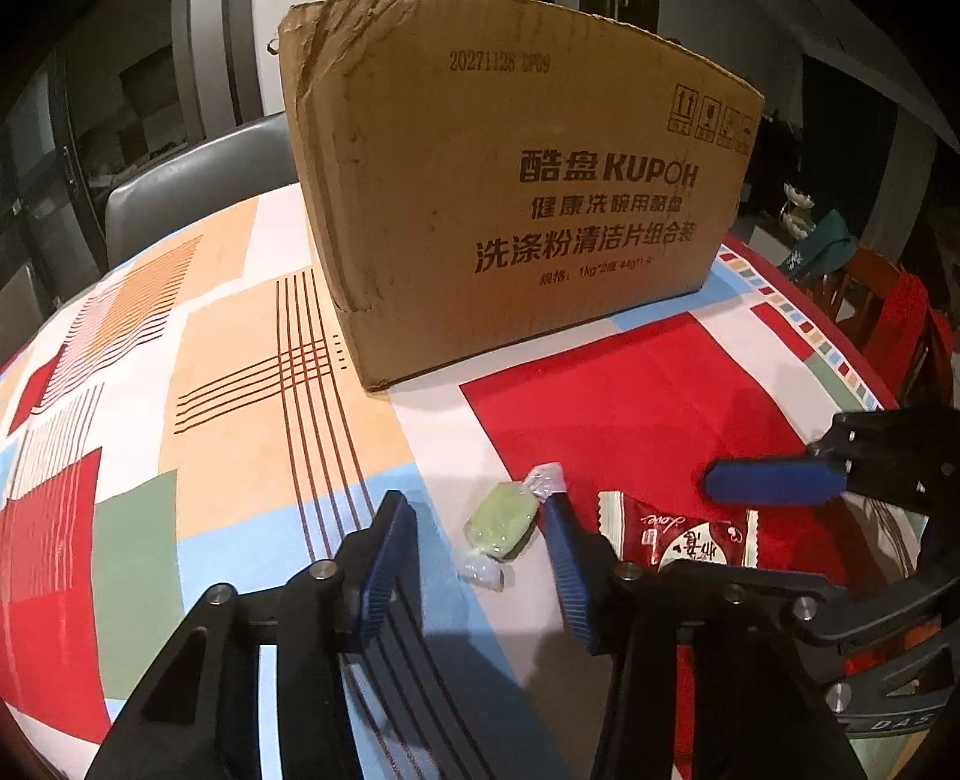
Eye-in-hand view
A grasp on the pale green candy requires a jaw opening of about two centimetres.
Between the cardboard box and the patterned cloth, the more distant from the lens is the patterned cloth.
The 3D distance between the pale green candy at column 495, row 529 and the red packet at column 648, row 537 comes to five centimetres.
